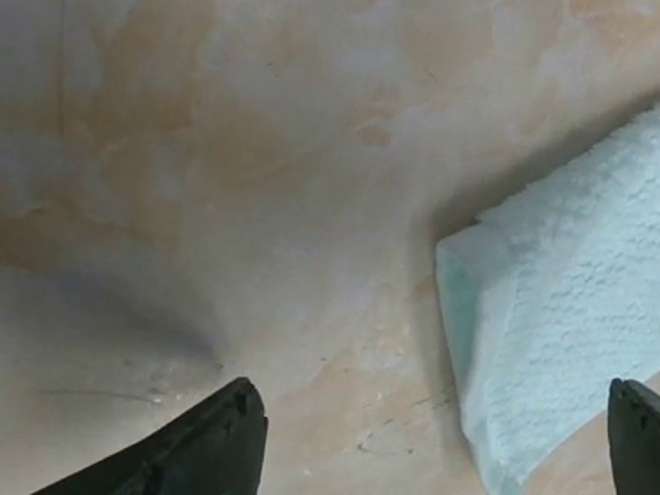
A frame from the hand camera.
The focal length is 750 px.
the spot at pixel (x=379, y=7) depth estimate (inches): 5.2
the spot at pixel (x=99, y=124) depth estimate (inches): 4.7
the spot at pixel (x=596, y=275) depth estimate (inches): 7.8
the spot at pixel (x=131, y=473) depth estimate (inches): 3.9
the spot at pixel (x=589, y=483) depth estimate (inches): 11.7
